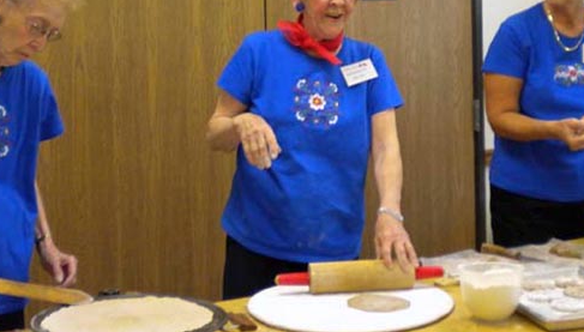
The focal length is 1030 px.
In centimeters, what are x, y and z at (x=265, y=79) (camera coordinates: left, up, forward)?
(6, 19, 224)

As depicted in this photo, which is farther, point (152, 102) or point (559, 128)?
point (152, 102)

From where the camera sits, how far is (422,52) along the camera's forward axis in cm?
377

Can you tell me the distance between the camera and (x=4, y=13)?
197 centimetres

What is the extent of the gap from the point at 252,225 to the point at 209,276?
1.15 m

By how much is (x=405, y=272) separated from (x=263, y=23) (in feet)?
5.13

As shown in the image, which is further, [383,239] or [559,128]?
[559,128]

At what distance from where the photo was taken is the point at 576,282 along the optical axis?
6.76 feet

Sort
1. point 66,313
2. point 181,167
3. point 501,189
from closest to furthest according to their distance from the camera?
point 66,313 < point 501,189 < point 181,167

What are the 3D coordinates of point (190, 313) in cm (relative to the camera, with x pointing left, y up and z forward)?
(18, -26, 179)

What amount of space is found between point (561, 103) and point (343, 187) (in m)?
0.73

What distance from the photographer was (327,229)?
2.25 meters

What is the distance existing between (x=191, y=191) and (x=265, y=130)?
1.34m

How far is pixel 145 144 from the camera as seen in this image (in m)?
3.25

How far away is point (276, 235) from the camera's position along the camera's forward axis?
88.8 inches

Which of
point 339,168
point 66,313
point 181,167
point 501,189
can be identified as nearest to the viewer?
point 66,313

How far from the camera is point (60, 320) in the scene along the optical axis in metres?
1.74

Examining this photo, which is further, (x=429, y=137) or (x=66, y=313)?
(x=429, y=137)

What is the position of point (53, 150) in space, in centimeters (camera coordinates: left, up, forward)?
(73, 5, 312)

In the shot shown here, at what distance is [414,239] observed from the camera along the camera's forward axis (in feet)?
12.5

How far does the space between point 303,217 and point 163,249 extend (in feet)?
3.84

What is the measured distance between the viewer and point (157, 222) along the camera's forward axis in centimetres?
329

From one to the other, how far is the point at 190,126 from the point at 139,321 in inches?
64.5
